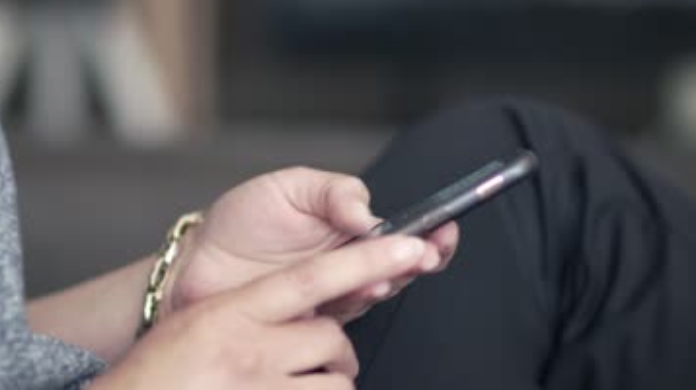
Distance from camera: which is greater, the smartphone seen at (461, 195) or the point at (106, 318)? point at (106, 318)
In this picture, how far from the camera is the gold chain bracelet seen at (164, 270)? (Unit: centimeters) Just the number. 107.7
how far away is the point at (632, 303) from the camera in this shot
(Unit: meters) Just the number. 1.111
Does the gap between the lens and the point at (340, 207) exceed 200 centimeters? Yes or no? No
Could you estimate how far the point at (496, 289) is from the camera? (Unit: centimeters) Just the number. 109.2
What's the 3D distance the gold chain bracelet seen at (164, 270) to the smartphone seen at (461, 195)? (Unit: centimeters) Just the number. 19.4
